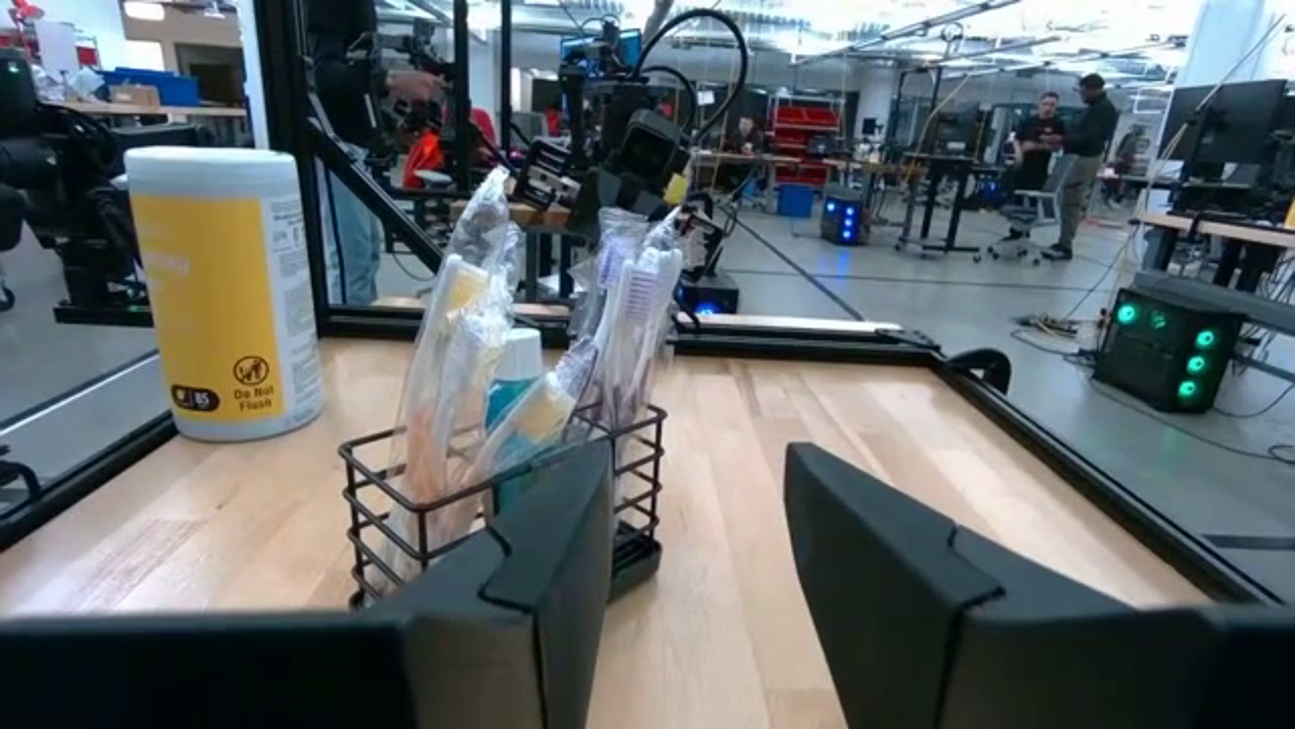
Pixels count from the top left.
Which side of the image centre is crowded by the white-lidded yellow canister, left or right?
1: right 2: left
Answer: 2
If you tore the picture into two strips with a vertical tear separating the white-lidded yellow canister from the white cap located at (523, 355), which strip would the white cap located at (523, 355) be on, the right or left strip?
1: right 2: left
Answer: 1
